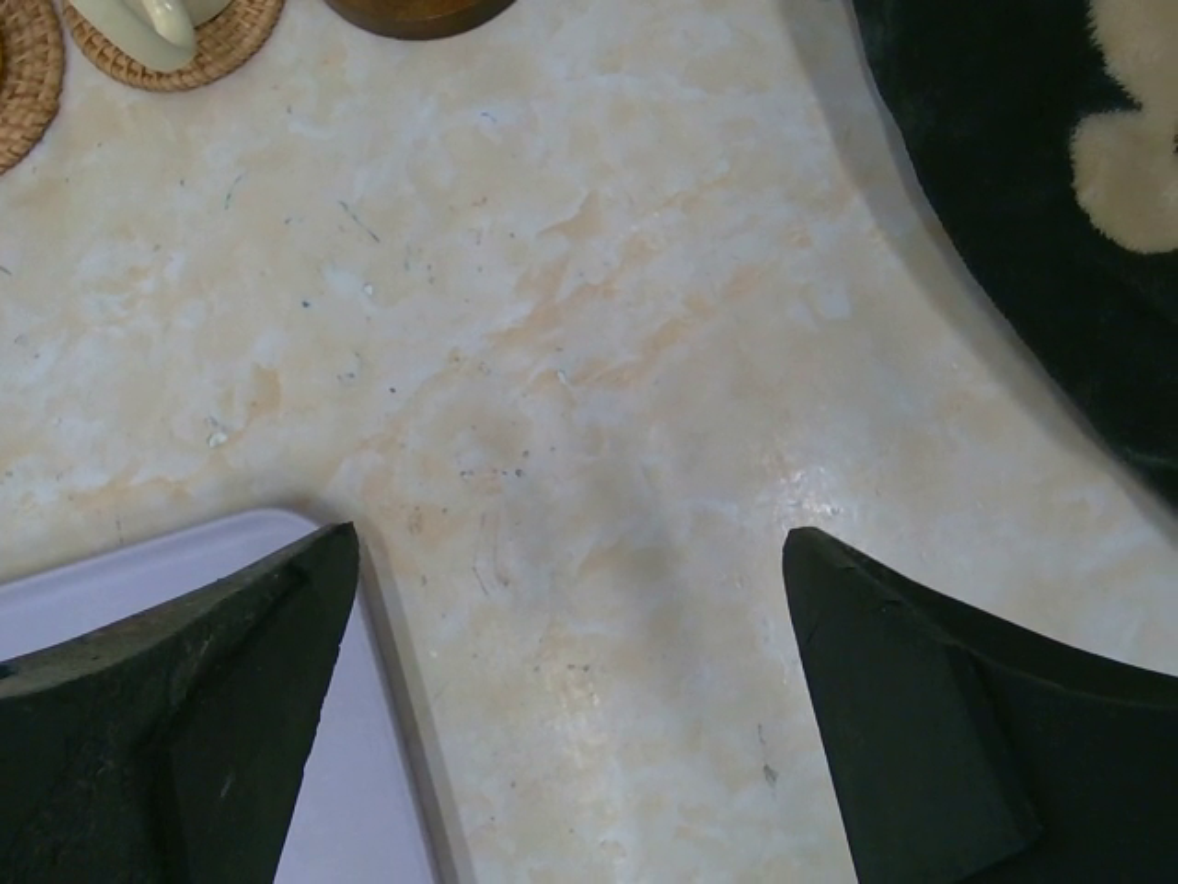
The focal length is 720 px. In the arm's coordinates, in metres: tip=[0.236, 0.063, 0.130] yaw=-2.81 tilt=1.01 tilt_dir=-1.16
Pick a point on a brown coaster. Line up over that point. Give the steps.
Brown coaster: at (234, 35)
Going straight down, the gripper lands at: (612, 545)
Offset right in the image ≈ -0.152 m
Offset up in the image ≈ 0.203 m
Image right, in the arm's axes = (cos(yaw), sin(yaw)) = (cos(-2.81), sin(-2.81)) = (-0.946, -0.326)
Image up, in the arm's axes = (-sin(yaw), cos(yaw)) = (0.326, -0.946)
Move = offset right × image right + offset up × image up = -0.152 × (-0.946, -0.326) + 0.203 × (0.326, -0.946) = (0.210, -0.142) m
Goal = tip + move = (0.236, 0.063) + (0.210, -0.142) = (0.446, -0.079) m
Distance to move = √(0.210² + (-0.142)²) = 0.254 m
Lined up to begin with (within 0.02 m)? 0.254 ≥ 0.02, so no
